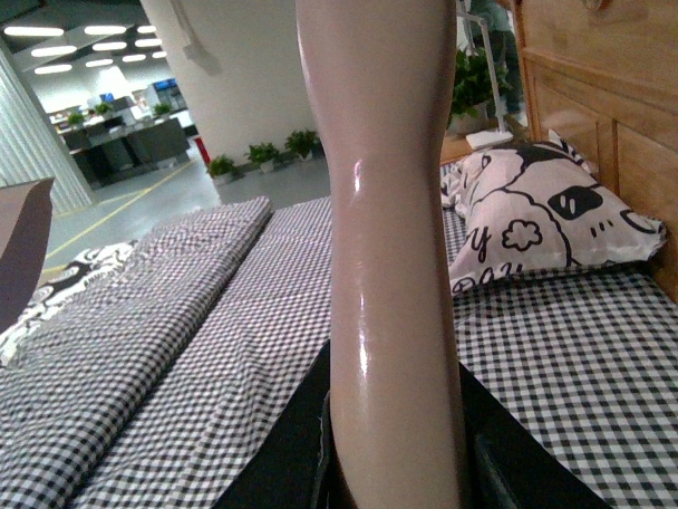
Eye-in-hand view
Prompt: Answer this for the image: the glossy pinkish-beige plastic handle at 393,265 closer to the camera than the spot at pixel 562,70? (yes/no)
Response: Yes

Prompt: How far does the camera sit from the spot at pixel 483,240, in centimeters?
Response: About 81.6 centimeters from the camera.

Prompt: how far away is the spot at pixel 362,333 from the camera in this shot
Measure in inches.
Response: Maybe 3.1 inches.

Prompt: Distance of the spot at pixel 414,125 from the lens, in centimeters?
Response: 9.3 centimeters from the camera.

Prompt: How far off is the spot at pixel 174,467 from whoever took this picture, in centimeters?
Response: About 71.1 centimeters from the camera.

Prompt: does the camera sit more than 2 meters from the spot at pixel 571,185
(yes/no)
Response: No

